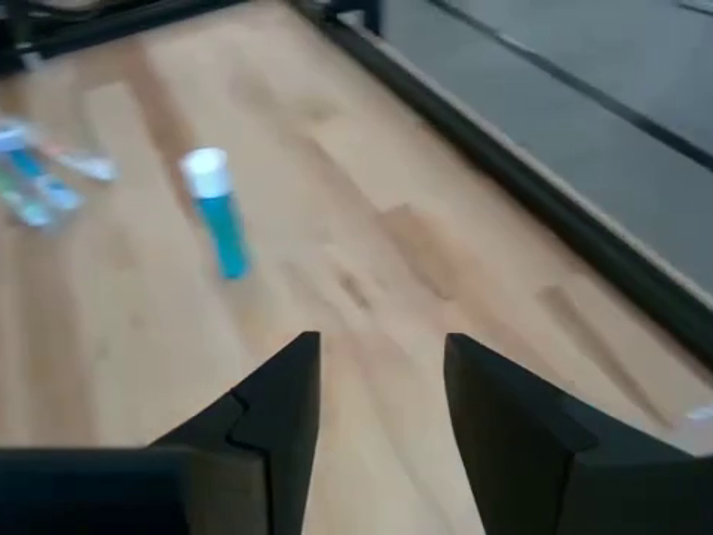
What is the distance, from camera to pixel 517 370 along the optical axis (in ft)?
0.282

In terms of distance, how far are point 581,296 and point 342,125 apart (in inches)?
9.90

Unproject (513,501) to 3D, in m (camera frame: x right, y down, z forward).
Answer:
(0.024, 0.036, 0.074)

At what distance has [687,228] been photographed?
1.475 metres

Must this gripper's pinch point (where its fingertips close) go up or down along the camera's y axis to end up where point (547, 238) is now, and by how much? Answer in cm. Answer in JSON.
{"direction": "up", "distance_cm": 3.9}

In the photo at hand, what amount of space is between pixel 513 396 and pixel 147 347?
10.94 inches

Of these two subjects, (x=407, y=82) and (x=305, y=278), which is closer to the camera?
(x=305, y=278)

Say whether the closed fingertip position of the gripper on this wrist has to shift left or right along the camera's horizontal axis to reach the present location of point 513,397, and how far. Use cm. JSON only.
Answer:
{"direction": "right", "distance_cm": 1.8}

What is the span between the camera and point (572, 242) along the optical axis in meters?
0.337

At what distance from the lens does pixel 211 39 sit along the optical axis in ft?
1.854

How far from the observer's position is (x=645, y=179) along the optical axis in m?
1.616

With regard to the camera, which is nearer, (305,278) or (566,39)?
(305,278)

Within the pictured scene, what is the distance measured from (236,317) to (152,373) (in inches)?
2.42

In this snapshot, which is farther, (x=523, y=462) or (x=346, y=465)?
(x=346, y=465)

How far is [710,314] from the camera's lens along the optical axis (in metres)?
0.285

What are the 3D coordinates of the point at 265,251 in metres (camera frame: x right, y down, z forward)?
(-0.067, -0.011, 0.349)

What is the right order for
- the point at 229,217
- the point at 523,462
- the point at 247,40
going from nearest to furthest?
the point at 523,462 < the point at 229,217 < the point at 247,40

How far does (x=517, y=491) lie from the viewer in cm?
7.3

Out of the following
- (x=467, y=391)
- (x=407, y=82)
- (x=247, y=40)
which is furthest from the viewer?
(x=247, y=40)

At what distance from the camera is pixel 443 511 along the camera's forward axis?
237 millimetres

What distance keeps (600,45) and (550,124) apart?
0.678m

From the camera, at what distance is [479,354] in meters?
0.093

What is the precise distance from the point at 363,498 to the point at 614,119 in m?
1.963

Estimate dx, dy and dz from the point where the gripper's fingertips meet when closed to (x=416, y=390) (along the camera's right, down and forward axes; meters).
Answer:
(0.028, 0.051, 0.169)

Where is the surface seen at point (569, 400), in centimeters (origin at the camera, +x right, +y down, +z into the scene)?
(3.2, 2.0, 7.4)

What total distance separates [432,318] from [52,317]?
255mm

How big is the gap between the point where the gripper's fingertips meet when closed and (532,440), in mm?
46
